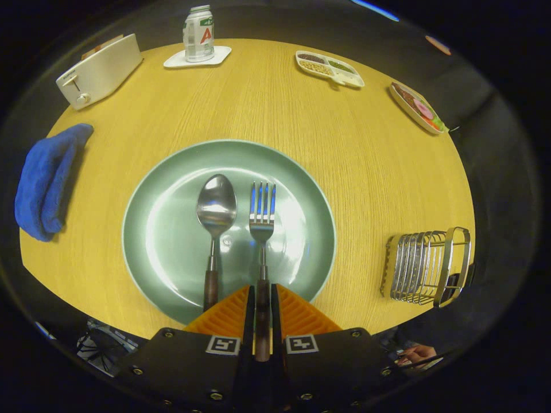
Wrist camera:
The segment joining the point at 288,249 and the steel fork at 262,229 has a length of 0.04 m.
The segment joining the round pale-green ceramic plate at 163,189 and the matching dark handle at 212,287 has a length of 0.12 m.
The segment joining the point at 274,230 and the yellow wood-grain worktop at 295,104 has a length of 0.23 m.
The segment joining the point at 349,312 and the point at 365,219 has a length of 0.14 m.
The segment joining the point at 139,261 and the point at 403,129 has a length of 0.53 m.
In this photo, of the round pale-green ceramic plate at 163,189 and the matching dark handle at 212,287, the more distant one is the round pale-green ceramic plate.
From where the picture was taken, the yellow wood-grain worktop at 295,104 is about 0.25 m away.
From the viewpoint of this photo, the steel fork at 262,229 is 0.17 m away.
